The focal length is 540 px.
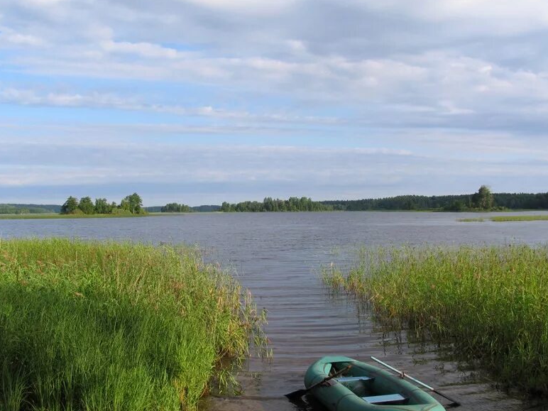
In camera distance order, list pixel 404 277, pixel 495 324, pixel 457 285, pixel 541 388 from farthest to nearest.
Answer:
1. pixel 404 277
2. pixel 457 285
3. pixel 495 324
4. pixel 541 388

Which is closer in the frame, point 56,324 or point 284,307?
point 56,324

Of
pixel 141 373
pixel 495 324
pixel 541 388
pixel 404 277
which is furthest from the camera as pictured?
pixel 404 277

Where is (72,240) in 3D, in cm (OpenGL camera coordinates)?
(-710, -126, -1889)

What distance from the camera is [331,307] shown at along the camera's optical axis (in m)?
13.9

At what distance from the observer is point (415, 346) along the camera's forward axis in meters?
9.99

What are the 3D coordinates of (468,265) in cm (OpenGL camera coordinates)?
(450, -140, -1244)

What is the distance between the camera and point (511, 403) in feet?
22.0

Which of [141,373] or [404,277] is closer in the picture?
[141,373]

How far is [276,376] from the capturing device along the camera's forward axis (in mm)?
8244

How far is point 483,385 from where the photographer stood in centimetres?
750

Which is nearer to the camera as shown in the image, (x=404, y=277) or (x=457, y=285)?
(x=457, y=285)

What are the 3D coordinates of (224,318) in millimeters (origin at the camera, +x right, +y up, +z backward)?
(-849, -1944, -9188)

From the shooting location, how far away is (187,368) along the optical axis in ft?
20.4

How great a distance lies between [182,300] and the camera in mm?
9144

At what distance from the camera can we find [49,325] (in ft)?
18.5

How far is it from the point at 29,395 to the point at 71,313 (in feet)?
5.31

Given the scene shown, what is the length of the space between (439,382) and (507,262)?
5726 mm

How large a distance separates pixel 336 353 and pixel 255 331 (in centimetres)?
195

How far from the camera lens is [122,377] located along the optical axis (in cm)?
496

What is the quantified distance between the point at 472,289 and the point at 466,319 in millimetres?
939

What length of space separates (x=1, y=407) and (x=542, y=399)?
19.8ft

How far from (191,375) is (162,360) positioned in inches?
14.8
